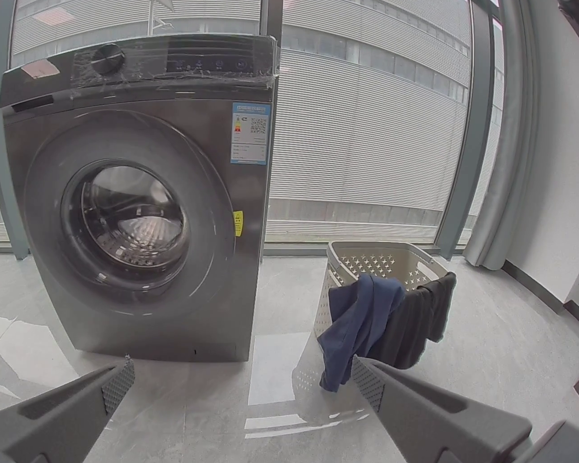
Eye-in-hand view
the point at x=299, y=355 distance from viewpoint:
74.0 cm
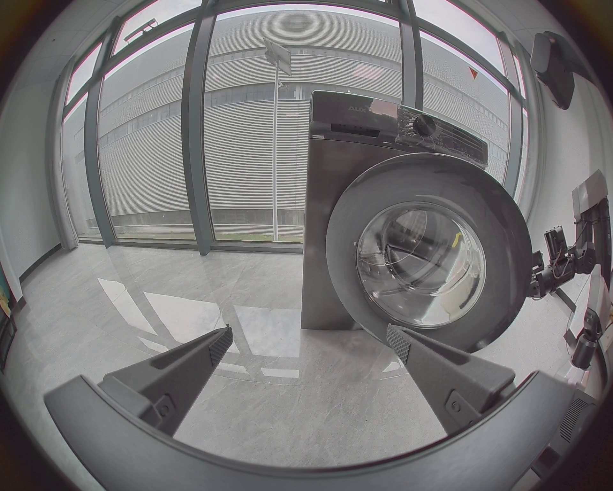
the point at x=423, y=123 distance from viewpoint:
30.8 cm
